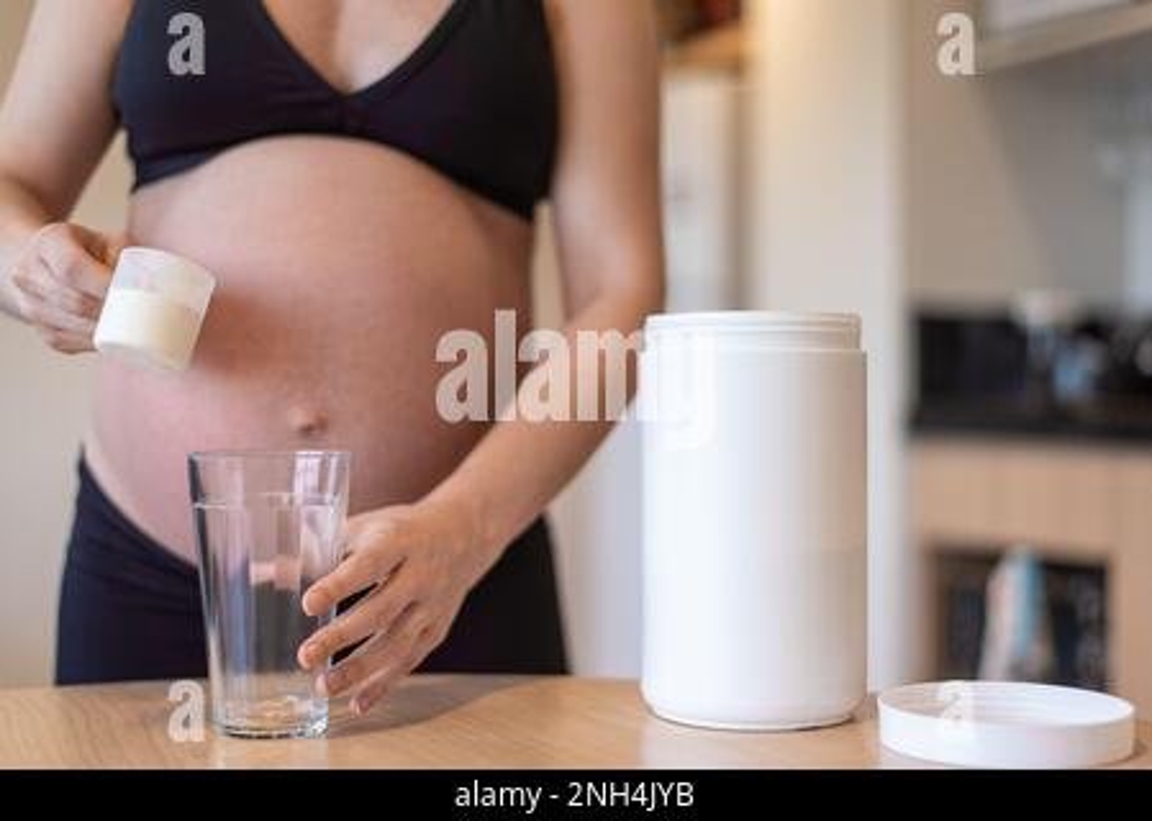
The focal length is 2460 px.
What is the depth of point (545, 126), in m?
1.522
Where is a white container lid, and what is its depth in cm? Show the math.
Pixel: (1007, 724)
Edges: (881, 719), (1135, 732)
Apparent size = √((1135 − 881)² + (732 − 719)²) = 254 px
Physical size ≈ 12.5 cm
Depth = focal length × physical size / apparent size = 2460 × 12.5 / 254 = 121.1 cm
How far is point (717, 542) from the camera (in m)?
1.253
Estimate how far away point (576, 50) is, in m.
1.531
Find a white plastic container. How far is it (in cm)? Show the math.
Pixel: (753, 519)
Edges: (753, 314), (758, 724)
Apparent size = √((758 − 753)² + (724 − 314)²) = 410 px
Physical size ≈ 21.0 cm
Depth = focal length × physical size / apparent size = 2460 × 21.0 / 410 = 126.0 cm
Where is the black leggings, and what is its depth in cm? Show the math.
Pixel: (165, 606)
Edges: (62, 601), (555, 617)
Apparent size = √((555 − 62)² + (617 − 601)²) = 493 px
Physical size ≈ 30.2 cm
Depth = focal length × physical size / apparent size = 2460 × 30.2 / 493 = 150.7 cm
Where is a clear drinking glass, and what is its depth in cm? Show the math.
Pixel: (265, 581)
Edges: (260, 737), (270, 452)
Apparent size = √((270 − 260)² + (737 − 452)²) = 285 px
Physical size ≈ 14.6 cm
Depth = focal length × physical size / apparent size = 2460 × 14.6 / 285 = 126.0 cm
